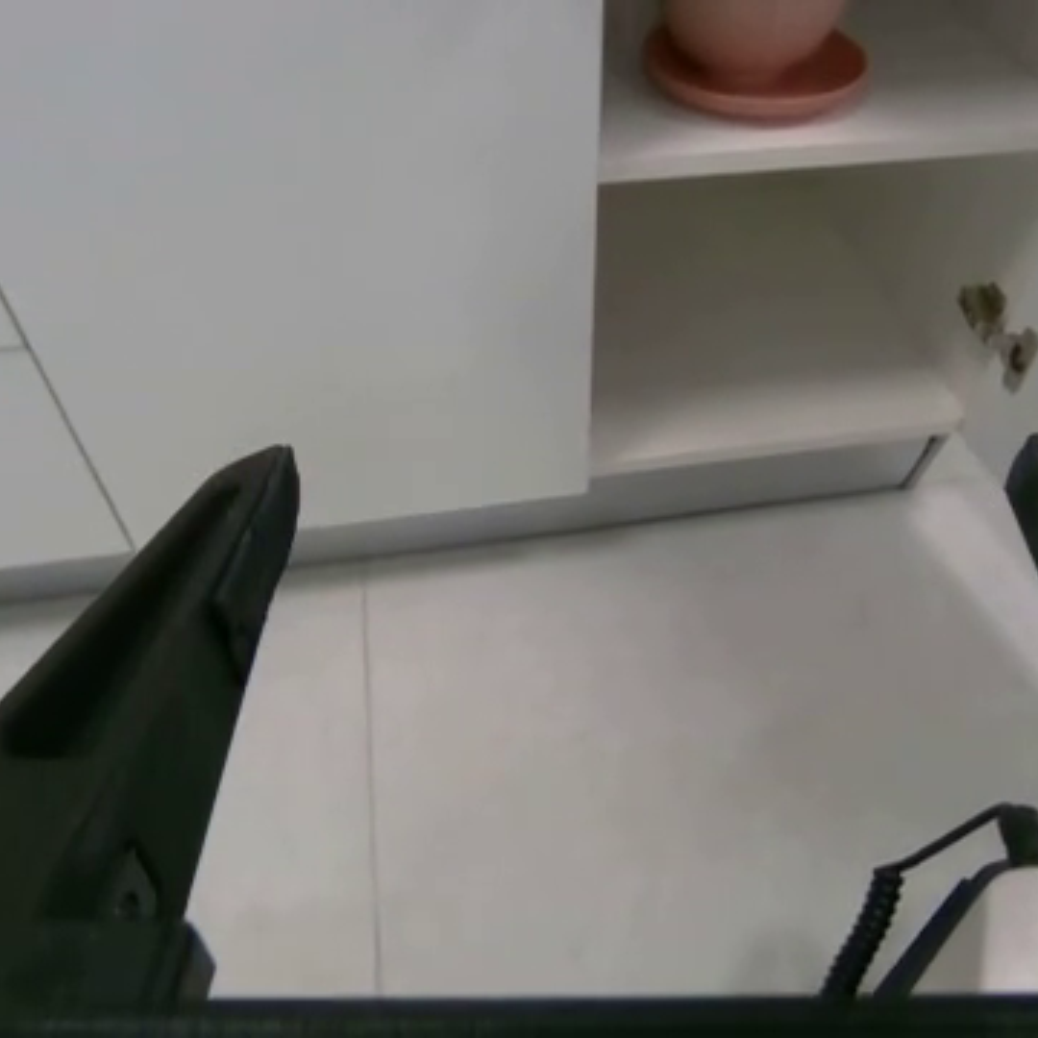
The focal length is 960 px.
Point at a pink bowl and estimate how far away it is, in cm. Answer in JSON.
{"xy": [748, 44], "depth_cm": 67.6}
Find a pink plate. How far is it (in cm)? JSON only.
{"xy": [823, 76], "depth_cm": 69.9}
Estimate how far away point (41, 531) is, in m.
0.76
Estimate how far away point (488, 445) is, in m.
0.79
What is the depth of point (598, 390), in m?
0.90
